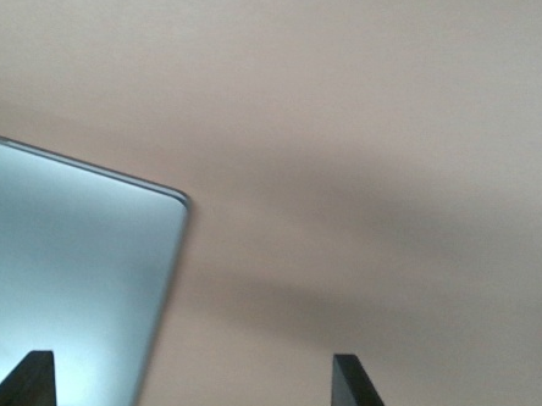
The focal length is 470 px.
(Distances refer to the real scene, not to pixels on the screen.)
Going straight from the spot at (x=402, y=329) to the spot at (x=255, y=306) covers 105mm.
The z-distance from the camera to the spot at (x=88, y=157) is 307mm.
Measured from the camera, the spot at (x=402, y=329) is 346mm away.
The estimated distance from the spot at (x=230, y=171) to the spot at (x=498, y=106) is 173mm.
